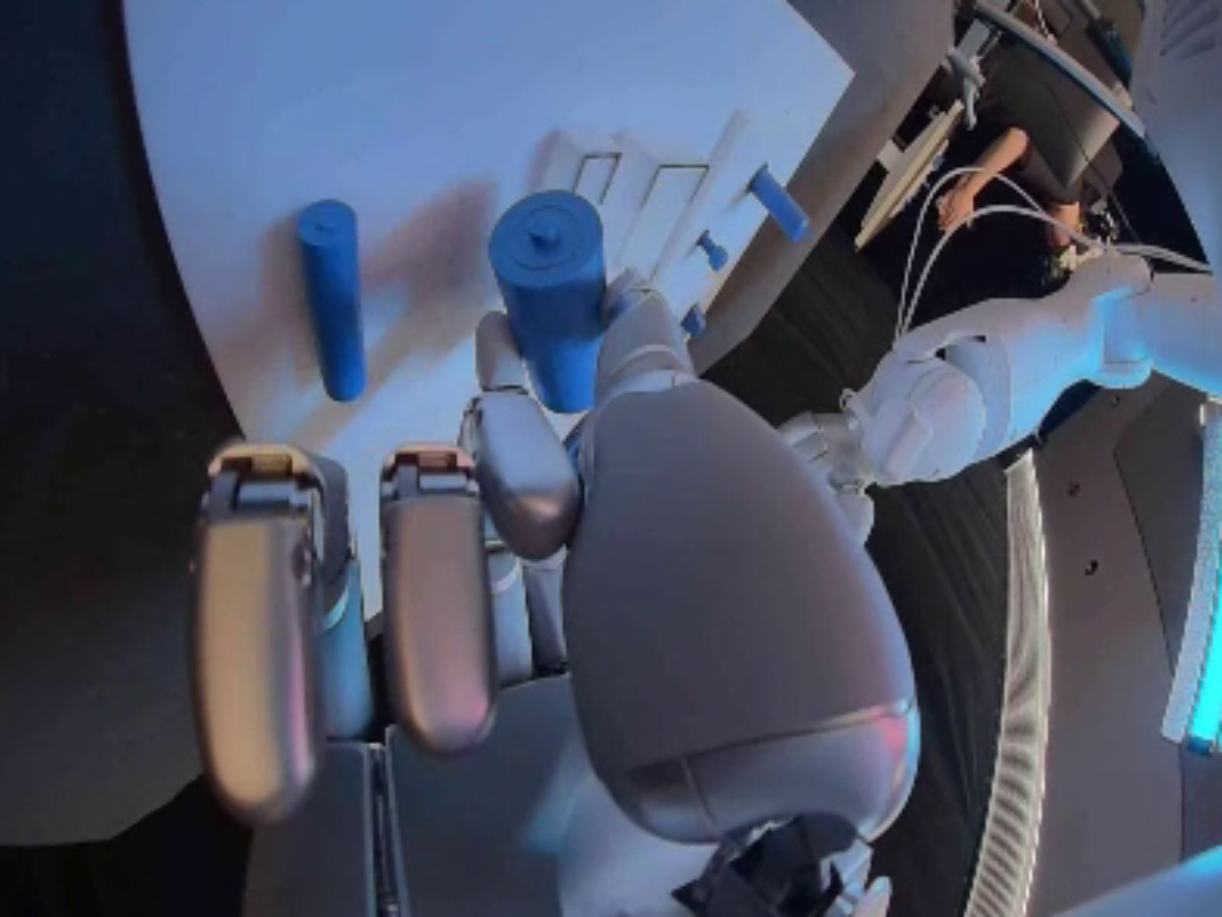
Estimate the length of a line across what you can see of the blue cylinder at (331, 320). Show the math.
Actual size: about 4.8 cm
Endpoints: (324, 200), (337, 399)
Apparent size = sqrt((337 - 324)^2 + (399 - 200)^2) = 199 px
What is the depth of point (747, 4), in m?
0.13
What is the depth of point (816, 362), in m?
1.44
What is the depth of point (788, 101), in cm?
20.8
